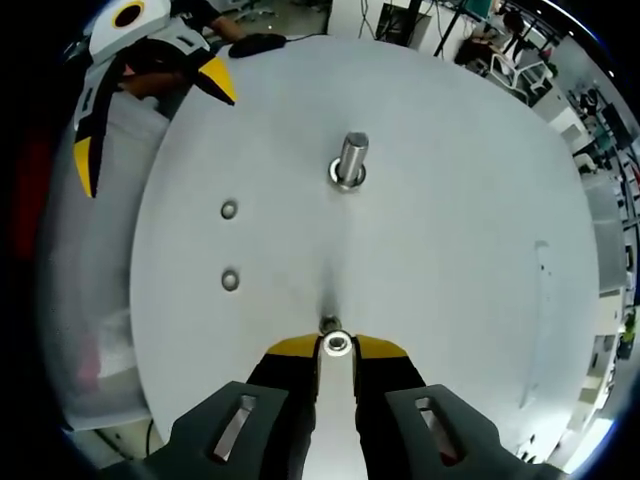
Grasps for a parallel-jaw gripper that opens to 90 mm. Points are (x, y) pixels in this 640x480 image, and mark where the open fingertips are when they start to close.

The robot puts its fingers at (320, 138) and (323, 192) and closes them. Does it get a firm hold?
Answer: No

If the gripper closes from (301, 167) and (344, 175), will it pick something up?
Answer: No

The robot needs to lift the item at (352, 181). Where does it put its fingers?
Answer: [[327, 156], [373, 169]]

